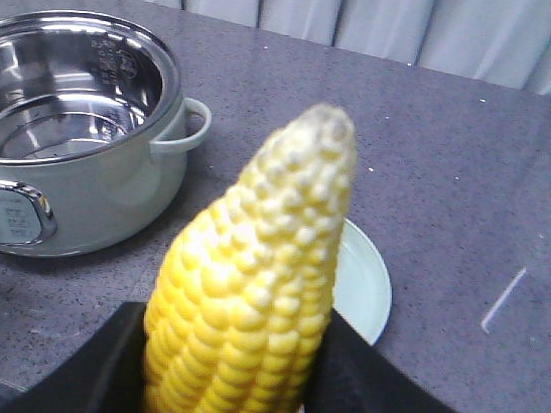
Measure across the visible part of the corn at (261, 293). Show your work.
Physical size: about 3.6 cm
Opposite edges: (158, 277), (331, 305)
Size in pixels = sqrt((331 - 158)^2 + (305 - 277)^2) = 175 px
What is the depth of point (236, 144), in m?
0.594
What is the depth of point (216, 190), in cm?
54.0
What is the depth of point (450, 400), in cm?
39.5
